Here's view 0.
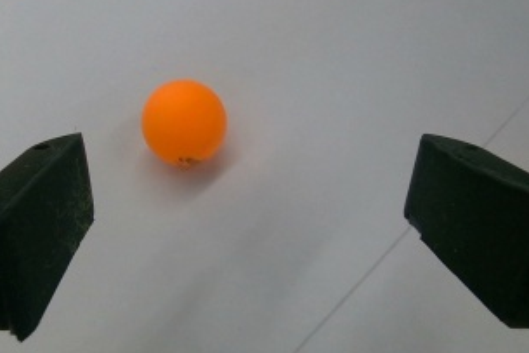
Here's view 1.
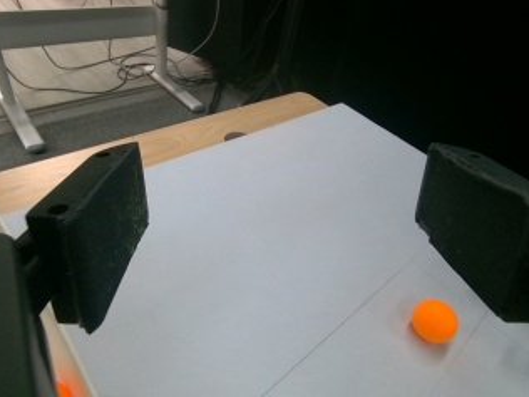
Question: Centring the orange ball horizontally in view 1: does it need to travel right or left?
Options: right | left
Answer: left

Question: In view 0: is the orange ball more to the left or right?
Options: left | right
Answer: left

